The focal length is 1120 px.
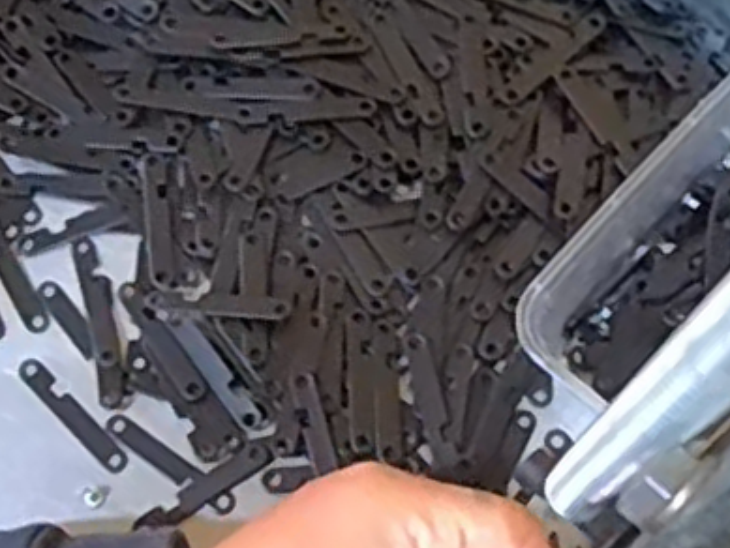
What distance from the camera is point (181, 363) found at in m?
0.39

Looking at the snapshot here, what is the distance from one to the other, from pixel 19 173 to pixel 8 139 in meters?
0.01

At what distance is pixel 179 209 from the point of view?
41.0cm

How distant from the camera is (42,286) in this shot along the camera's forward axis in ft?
1.31

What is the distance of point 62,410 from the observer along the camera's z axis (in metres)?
0.38

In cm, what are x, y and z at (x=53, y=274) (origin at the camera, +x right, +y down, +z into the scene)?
(-11.2, 0.0, 40.0)

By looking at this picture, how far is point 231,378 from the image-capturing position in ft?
1.26

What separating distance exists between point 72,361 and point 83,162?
78 millimetres

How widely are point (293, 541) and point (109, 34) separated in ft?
0.78

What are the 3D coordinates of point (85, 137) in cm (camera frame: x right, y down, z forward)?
(-10.5, -5.0, 42.1)

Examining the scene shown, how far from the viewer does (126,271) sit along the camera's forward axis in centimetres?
40.1

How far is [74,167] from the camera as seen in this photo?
417 mm

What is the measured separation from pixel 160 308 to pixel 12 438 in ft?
0.22

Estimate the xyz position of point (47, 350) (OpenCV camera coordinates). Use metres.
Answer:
(-0.112, 0.027, 0.388)

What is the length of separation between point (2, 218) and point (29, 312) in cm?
3.9

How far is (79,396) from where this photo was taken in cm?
38.1

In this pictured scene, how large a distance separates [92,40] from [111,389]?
0.460 feet

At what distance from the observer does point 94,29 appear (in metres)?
0.44
